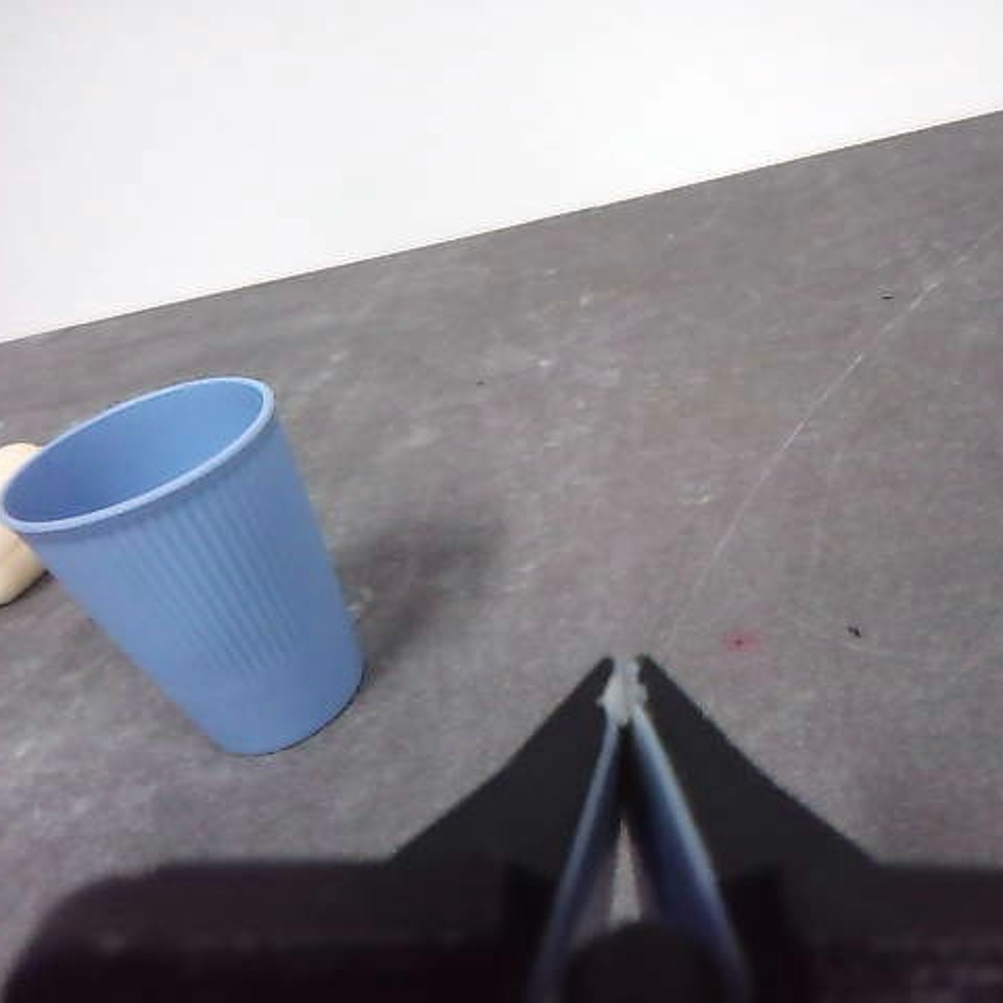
Length of the cup at column 166, row 510 in centimetres?
Answer: 11.9
